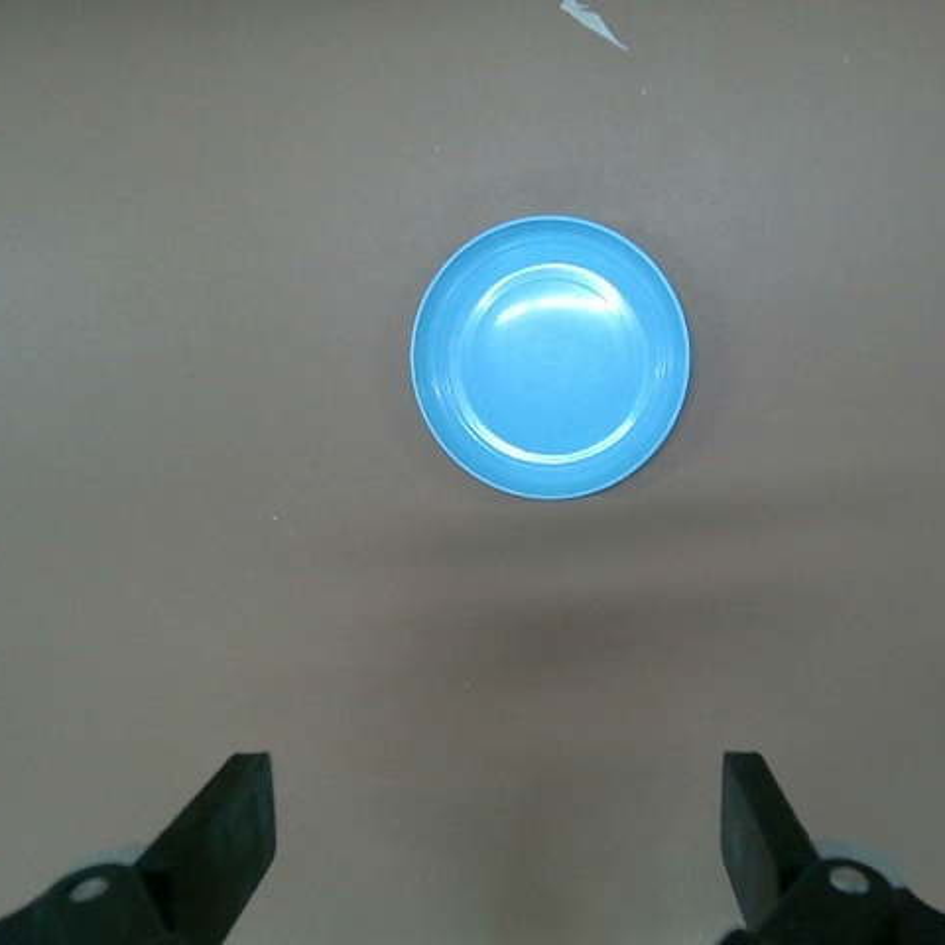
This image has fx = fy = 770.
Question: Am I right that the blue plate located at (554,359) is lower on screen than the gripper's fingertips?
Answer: No.

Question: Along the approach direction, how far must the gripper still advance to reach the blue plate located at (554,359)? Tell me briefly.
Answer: Close to 40.0 cm.

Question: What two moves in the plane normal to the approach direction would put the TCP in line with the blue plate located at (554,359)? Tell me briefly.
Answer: I'd say 1.4 cm right and 11.6 cm up.

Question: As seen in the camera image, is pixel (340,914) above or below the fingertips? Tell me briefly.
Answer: Pixel (340,914) appears below the fingertips in the camera image.

